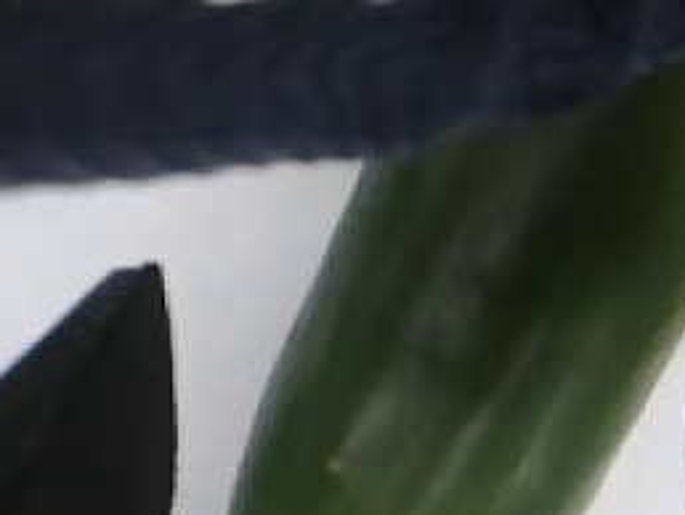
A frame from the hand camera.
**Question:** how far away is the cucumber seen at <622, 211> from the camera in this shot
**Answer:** 13.8 cm

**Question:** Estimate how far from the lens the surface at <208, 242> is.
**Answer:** 20.8 cm

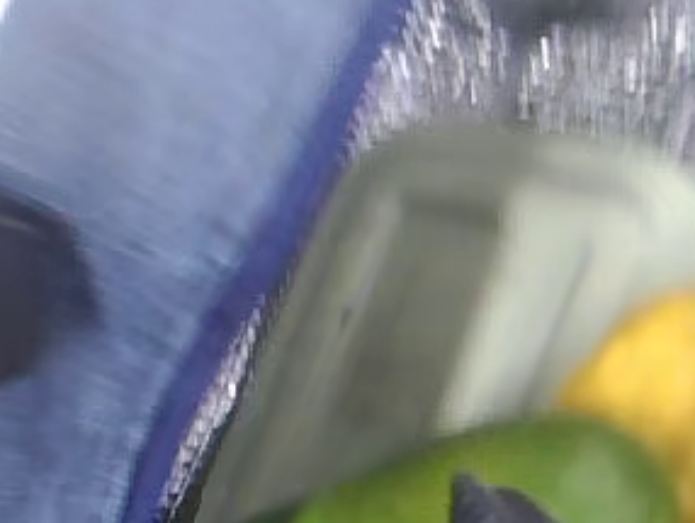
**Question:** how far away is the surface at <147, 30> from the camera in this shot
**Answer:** 15.9 cm

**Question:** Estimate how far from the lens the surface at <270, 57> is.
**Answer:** 16.0 cm

